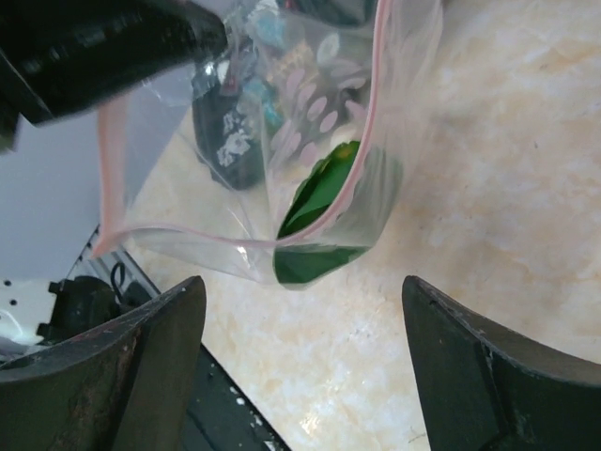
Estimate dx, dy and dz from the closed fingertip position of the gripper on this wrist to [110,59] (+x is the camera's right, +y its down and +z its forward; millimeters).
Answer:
(-78, -88, 17)

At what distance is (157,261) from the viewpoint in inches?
24.98

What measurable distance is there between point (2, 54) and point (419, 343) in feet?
0.57

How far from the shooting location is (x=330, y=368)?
397 mm

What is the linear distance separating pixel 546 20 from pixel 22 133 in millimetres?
735

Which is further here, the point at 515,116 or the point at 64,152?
the point at 64,152

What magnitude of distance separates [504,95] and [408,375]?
0.922 feet

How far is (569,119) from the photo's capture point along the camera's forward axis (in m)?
0.34

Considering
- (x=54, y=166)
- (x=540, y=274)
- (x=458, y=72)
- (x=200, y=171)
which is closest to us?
(x=540, y=274)

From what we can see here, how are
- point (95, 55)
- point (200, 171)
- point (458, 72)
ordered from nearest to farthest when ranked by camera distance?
point (95, 55), point (458, 72), point (200, 171)

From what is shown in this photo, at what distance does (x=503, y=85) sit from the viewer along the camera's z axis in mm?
392

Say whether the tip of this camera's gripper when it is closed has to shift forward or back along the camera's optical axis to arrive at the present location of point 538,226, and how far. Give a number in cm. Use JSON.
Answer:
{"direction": "forward", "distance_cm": 17.9}

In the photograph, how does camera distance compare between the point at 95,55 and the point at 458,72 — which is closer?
the point at 95,55

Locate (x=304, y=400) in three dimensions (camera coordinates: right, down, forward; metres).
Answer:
(0.005, 0.174, 0.401)

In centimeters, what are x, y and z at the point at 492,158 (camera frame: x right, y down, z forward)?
(18.0, -6.3, 37.3)

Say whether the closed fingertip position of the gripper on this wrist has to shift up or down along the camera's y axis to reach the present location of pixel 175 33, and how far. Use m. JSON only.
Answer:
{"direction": "up", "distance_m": 0.101}

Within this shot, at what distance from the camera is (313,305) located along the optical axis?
1.429 ft

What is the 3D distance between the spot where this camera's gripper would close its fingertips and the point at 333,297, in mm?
281

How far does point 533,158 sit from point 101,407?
1.241 ft

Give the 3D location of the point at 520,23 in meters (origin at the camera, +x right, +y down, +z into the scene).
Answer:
(0.226, -0.207, 0.405)

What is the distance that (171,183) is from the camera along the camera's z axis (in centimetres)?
69.1

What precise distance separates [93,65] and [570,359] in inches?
7.29

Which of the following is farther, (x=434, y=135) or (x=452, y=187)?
(x=434, y=135)

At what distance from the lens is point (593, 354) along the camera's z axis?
27.7 cm

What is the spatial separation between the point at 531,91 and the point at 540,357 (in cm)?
37.4

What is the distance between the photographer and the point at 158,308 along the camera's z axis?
11.0cm

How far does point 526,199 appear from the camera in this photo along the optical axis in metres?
0.34
